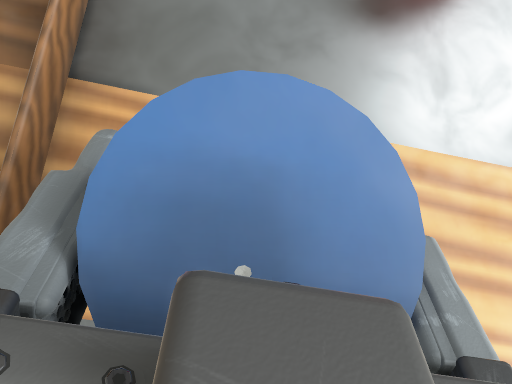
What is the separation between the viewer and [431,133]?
33.0 centimetres

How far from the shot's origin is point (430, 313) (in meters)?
0.105

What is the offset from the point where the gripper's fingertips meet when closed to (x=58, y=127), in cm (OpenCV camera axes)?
(-12.4, -4.1, 12.5)

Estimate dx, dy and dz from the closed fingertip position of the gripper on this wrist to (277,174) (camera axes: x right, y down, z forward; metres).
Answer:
(0.009, -0.003, -0.056)

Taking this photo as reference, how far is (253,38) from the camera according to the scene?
0.323 m

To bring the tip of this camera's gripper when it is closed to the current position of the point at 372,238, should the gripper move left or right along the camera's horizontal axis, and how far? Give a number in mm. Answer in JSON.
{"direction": "right", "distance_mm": 31}

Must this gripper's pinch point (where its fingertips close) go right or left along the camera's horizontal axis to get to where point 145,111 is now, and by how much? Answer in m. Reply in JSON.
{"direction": "left", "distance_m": 0.021}

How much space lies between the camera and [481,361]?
0.305ft

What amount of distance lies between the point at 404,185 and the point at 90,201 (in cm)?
7.3

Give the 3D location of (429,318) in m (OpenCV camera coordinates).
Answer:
(0.041, 0.030, 0.103)

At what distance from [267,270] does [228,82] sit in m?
0.045

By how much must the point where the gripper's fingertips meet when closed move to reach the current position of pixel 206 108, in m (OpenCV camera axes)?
(-0.008, -0.019, -0.056)

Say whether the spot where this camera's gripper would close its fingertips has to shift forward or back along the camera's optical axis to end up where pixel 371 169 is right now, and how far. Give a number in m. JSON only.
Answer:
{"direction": "back", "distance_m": 0.052}

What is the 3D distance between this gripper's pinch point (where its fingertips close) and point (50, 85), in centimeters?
17.2

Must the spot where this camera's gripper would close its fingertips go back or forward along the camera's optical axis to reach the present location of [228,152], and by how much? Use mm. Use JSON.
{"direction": "back", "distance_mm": 57}

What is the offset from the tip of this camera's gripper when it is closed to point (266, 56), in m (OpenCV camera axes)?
(0.012, -0.099, 0.163)

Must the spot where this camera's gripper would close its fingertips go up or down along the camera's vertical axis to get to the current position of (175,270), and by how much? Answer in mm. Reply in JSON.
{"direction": "down", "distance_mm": 18}

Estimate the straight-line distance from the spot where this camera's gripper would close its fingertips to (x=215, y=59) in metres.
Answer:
0.185

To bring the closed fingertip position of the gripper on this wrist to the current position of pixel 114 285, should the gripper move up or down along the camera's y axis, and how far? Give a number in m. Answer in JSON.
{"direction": "down", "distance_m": 0.021}

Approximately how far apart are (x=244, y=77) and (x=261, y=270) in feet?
0.151
